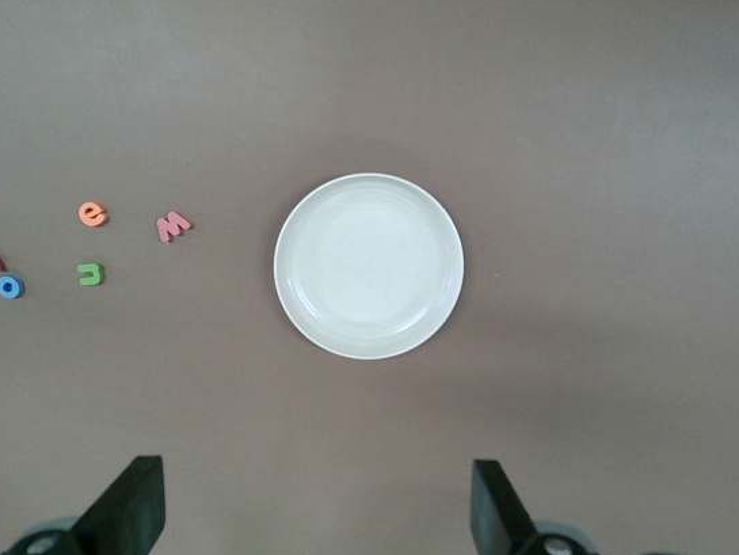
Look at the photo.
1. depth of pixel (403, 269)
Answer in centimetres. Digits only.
57.0
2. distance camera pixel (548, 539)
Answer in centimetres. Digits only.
10.8
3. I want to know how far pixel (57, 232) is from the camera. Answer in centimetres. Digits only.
56.1
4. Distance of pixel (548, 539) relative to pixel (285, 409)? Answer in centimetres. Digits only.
52.6
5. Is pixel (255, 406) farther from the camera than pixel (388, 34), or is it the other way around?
pixel (255, 406)
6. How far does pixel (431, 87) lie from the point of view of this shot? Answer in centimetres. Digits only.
53.5
